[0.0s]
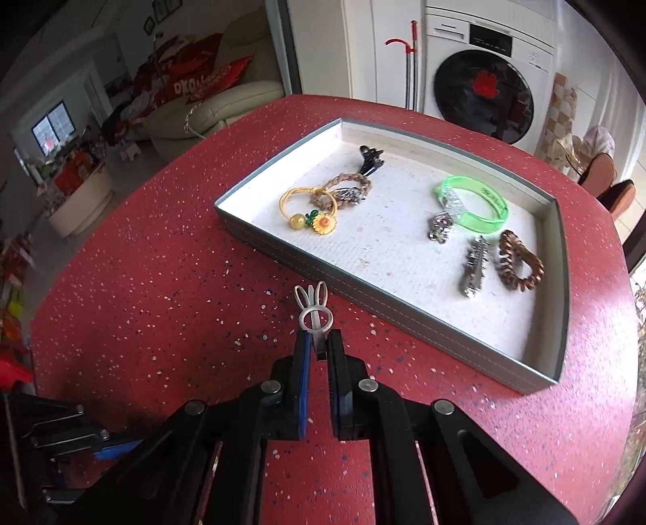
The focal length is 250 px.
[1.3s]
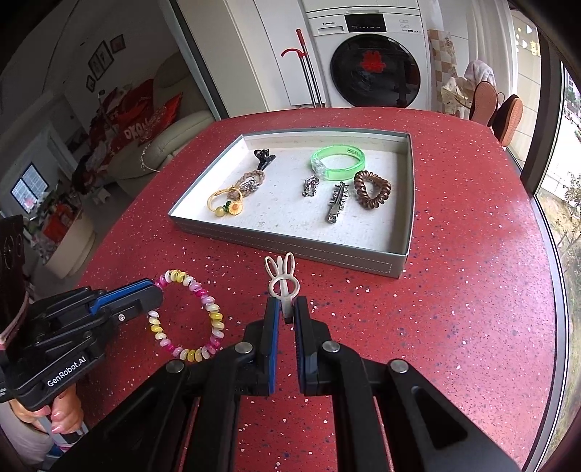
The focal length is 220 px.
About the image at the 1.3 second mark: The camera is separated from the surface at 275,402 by 15 cm.
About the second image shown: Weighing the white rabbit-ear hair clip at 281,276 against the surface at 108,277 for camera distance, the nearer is the white rabbit-ear hair clip at 281,276.
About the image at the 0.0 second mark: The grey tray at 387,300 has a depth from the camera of 13 cm.
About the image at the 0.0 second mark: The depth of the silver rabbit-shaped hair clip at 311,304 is 14 cm.
